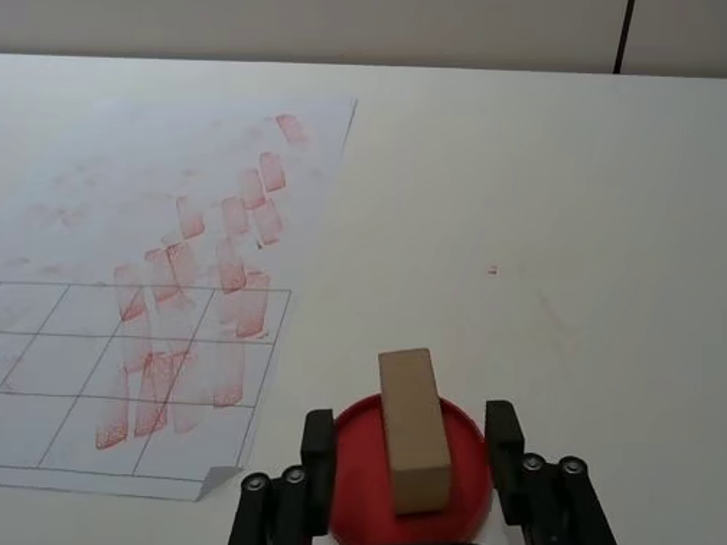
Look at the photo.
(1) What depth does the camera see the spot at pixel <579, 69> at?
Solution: 437 mm
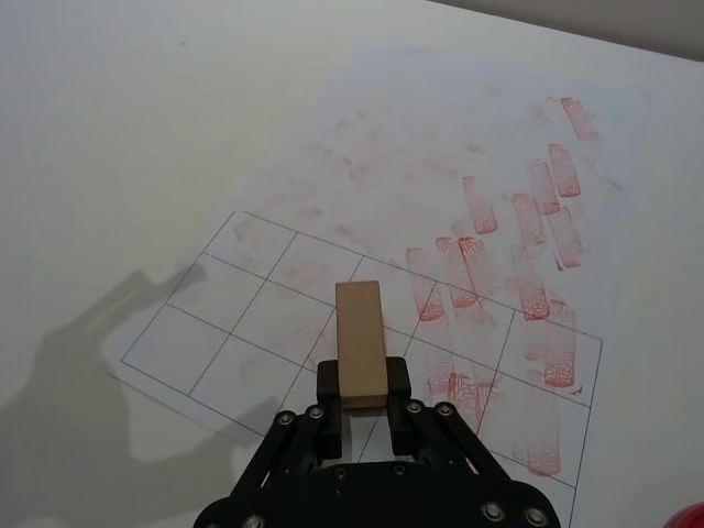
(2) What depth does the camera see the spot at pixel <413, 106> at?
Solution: 271 mm
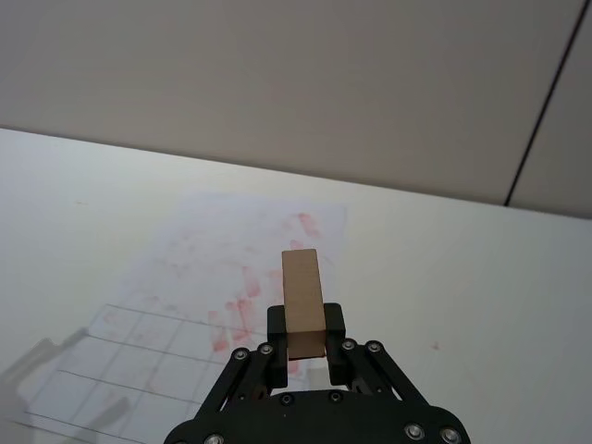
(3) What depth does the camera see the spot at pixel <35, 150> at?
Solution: 552 mm
